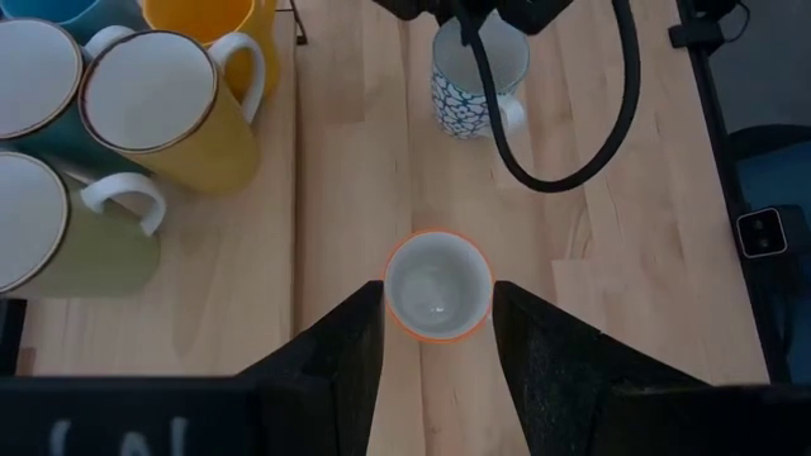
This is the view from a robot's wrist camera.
Straight-line distance, gripper fingertips to the orange-rimmed mug @ (436,285)?
24.9 centimeters
